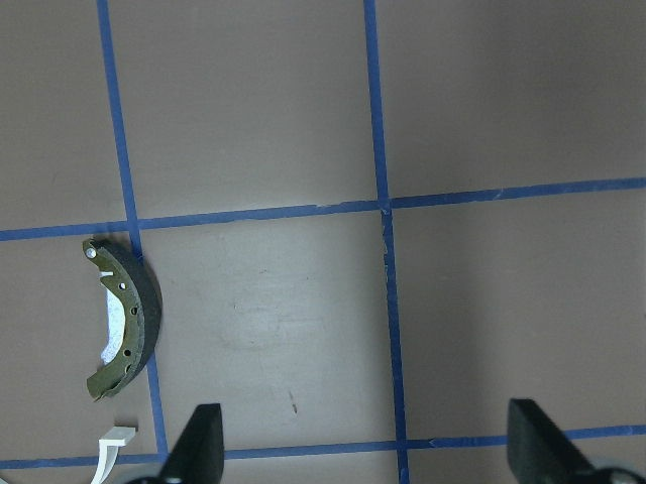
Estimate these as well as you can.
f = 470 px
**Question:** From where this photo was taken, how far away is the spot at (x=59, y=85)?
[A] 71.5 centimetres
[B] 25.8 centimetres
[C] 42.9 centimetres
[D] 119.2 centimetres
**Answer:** C

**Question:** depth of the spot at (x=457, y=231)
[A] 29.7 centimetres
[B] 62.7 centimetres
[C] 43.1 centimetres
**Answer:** C

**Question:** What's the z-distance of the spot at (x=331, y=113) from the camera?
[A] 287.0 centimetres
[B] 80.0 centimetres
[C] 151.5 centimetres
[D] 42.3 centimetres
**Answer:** D

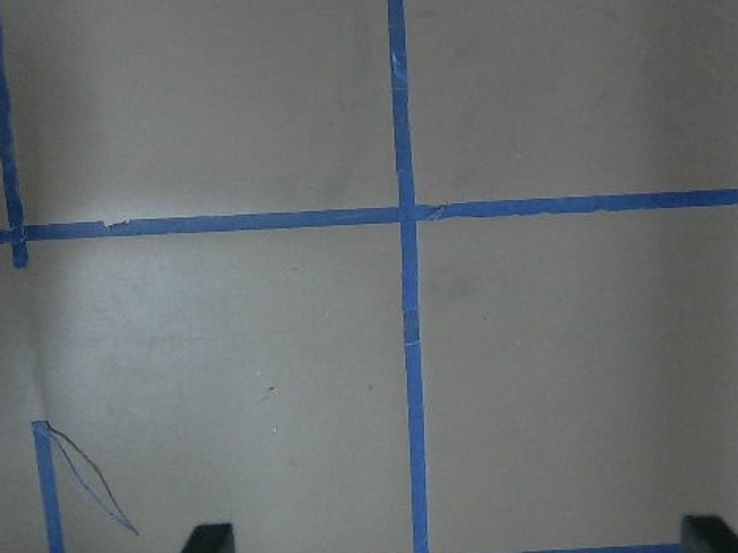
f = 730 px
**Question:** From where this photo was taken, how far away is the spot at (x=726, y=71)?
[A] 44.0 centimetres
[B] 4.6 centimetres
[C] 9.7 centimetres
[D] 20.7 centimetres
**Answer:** A

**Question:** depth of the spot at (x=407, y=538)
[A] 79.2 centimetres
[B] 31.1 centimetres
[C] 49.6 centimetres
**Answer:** C

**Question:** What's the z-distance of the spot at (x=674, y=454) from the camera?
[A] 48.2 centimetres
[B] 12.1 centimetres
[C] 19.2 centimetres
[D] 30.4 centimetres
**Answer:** A

